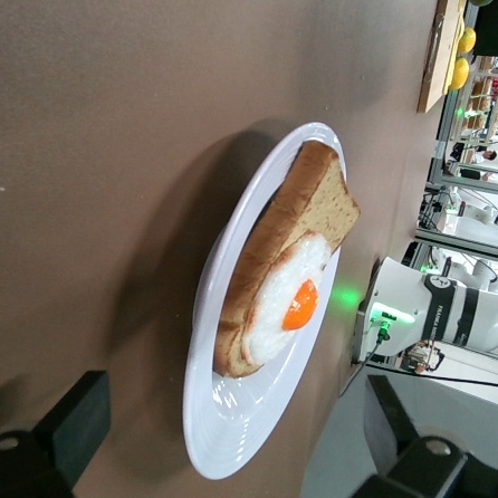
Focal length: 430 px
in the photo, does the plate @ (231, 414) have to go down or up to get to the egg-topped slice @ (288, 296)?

up

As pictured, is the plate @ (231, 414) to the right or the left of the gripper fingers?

left

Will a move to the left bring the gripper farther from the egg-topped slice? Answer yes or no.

yes

